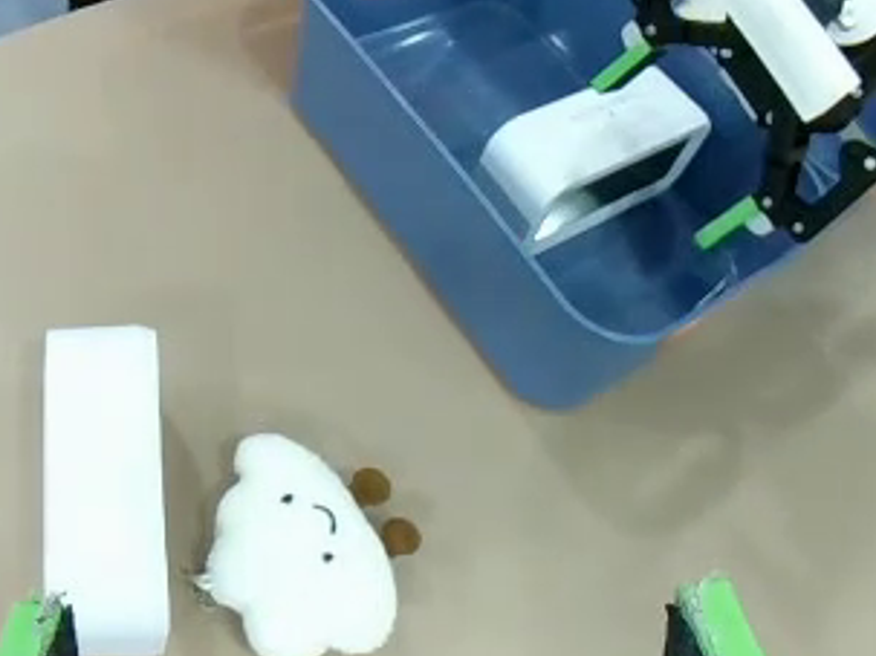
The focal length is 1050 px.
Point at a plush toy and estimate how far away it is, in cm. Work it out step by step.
Location: (299, 562)
Endpoints: (214, 530), (393, 587)
Apparent size = sqrt((393 - 214)**2 + (587 - 530)**2) = 188 px
Actual size ~ 8.1 cm
Distance = focal length * actual size / apparent size = 1050 * 8.1 / 188 = 45.2 cm
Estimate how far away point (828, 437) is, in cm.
58.5
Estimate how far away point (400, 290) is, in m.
0.561
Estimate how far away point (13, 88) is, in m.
0.564
